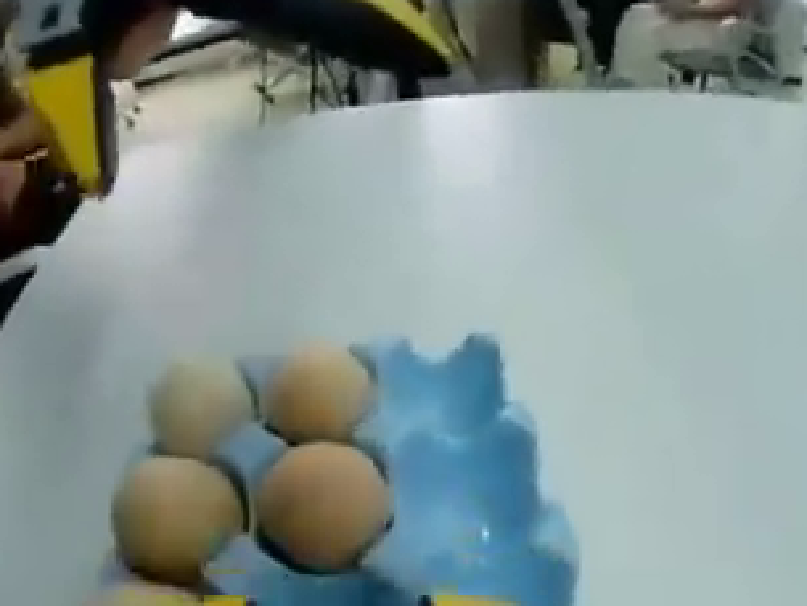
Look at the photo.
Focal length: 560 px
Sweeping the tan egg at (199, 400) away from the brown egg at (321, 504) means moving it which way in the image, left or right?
left
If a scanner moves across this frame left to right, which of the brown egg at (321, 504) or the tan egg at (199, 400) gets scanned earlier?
the tan egg
